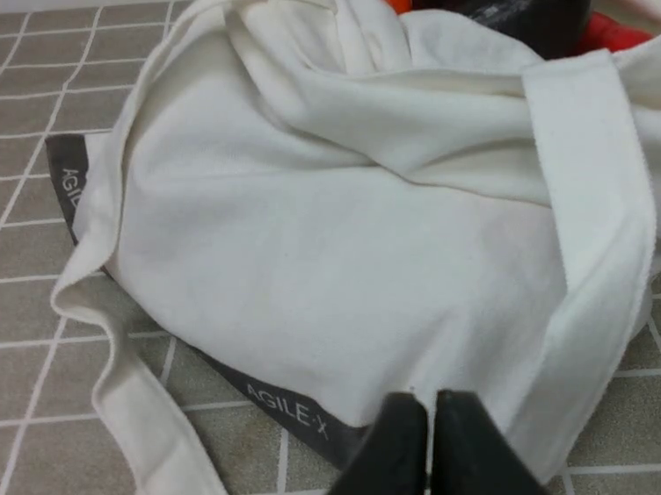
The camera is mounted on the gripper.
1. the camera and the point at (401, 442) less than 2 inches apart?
no
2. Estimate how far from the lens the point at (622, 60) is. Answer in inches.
~8.8 inches
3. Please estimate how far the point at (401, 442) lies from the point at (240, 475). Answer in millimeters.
~184 millimeters
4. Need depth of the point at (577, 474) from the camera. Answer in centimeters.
~25.4 centimeters
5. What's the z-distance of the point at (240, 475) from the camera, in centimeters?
~26.9 centimeters
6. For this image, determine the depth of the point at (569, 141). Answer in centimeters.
~22.0 centimeters
